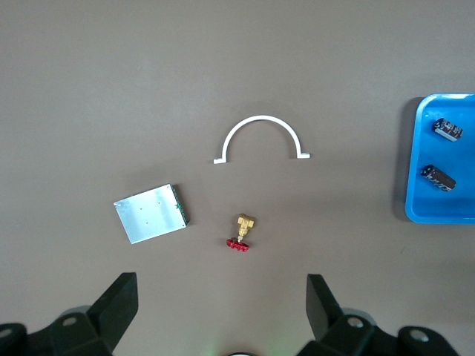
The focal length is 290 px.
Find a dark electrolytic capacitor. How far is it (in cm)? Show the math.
Pixel: (431, 172)
Endpoints: (424, 167), (452, 188)
Size in pixels = sqrt((452 - 424)^2 + (188 - 167)^2) = 35 px
Real size: about 6.7 cm
Depth = focal length * real size / size in pixels = 290 * 6.7 / 35 = 55.5 cm
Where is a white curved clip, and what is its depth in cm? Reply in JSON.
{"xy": [260, 118], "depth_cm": 58.2}
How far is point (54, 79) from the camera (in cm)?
60.0
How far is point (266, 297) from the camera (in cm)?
67.5
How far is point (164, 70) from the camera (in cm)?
58.9
